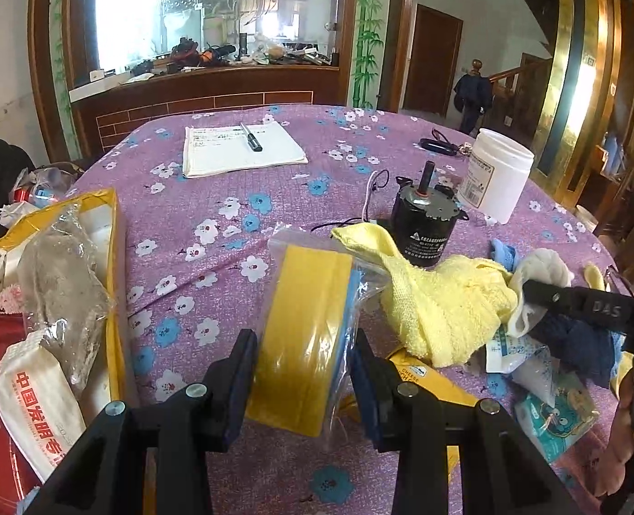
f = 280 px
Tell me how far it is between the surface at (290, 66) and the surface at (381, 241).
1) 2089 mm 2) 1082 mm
2) 1082 mm
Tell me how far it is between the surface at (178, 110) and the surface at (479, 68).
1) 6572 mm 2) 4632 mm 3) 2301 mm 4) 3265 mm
4) 3265 mm
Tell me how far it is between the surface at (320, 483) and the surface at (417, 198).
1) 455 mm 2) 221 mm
2) 221 mm
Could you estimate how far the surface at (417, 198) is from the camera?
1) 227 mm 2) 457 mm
1) 227 mm
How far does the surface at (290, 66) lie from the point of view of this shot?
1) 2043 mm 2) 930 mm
2) 930 mm
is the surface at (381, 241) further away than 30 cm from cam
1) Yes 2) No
2) No
